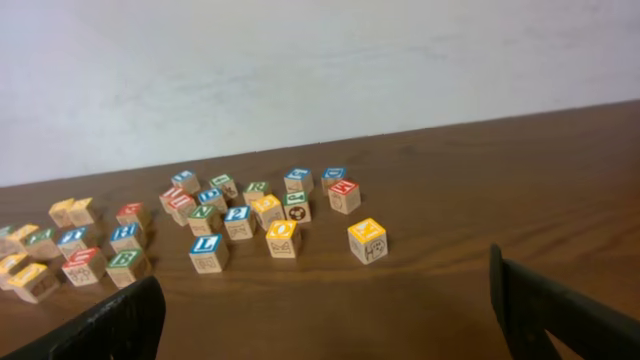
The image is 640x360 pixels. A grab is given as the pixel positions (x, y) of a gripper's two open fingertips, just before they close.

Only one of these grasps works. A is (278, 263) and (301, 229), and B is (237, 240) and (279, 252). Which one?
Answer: A

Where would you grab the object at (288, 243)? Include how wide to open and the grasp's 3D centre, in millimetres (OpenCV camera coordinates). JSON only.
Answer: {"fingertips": [[265, 244], [307, 245]], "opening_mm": 52, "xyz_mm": [-36, 77, 376]}

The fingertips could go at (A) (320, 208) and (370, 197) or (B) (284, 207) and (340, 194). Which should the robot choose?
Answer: A

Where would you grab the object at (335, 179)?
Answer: [[316, 188], [368, 202]]

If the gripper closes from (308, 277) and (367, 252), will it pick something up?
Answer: No

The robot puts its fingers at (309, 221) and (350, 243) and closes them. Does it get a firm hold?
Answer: No

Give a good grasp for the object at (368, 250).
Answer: [[347, 257], [388, 237]]

